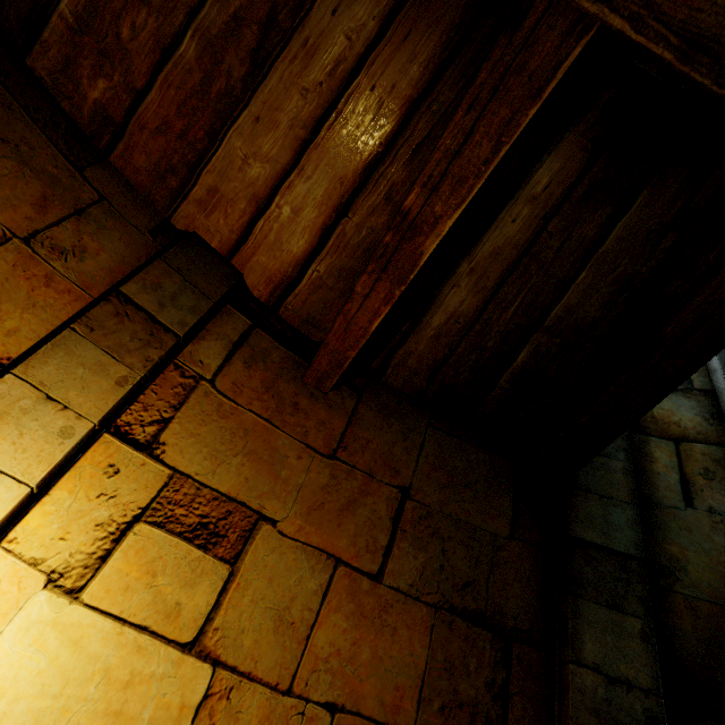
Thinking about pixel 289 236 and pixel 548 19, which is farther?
pixel 289 236

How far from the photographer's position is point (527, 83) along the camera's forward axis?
1.18 meters

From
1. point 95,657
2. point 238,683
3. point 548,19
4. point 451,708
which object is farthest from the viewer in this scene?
point 451,708

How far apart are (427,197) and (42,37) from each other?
8.14 feet

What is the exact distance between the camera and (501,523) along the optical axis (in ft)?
8.95

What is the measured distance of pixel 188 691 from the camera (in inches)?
72.7

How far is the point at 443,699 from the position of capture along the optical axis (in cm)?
207

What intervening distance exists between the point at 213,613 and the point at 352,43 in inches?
117

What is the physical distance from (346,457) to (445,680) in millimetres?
1456

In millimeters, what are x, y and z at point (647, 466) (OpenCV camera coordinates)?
(2338, 851, 2975)

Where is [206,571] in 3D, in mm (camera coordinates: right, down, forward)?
(-908, 1218, 2113)

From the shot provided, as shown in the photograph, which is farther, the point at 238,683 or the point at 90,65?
the point at 90,65

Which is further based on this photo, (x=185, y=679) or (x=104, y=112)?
(x=104, y=112)

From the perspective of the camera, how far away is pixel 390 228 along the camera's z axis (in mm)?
1724

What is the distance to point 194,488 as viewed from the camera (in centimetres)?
227

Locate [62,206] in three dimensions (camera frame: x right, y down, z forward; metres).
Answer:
(-1.90, -0.99, 2.30)

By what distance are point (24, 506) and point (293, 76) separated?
8.18 ft

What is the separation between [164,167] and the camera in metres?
2.44

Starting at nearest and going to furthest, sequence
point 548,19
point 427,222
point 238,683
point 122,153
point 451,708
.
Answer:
point 548,19
point 427,222
point 238,683
point 451,708
point 122,153

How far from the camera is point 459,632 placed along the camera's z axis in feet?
7.48

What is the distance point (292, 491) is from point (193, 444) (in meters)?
0.74

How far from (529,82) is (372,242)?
1233 mm

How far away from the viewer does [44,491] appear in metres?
1.83
